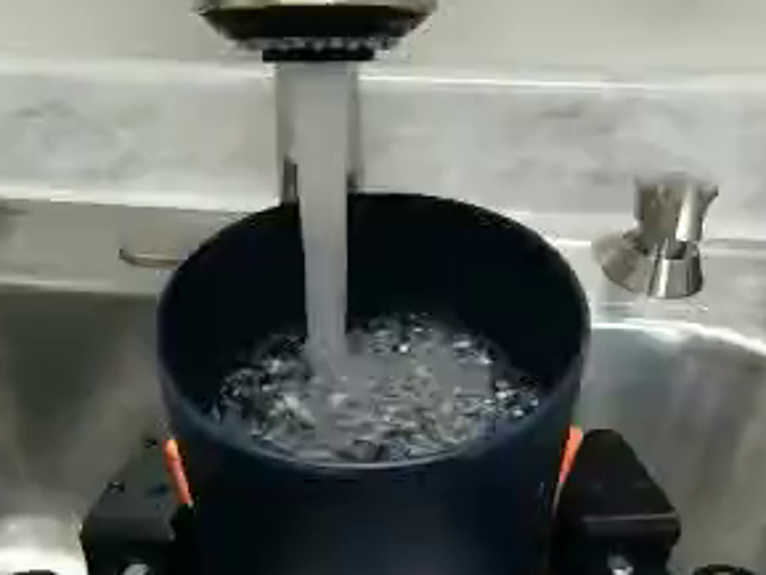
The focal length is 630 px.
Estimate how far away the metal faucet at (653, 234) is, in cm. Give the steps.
True size ≈ 6.5 cm
Edge pixels: (643, 293), (663, 176)
Size in the image = √((663 - 643)² + (293 - 176)²) = 119 px
Depth = focal length · true size / size in the image = 630 · 6.5 / 119 = 34.4 cm
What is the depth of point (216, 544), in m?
0.104
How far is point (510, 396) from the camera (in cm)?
13.2
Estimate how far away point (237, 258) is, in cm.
13.3
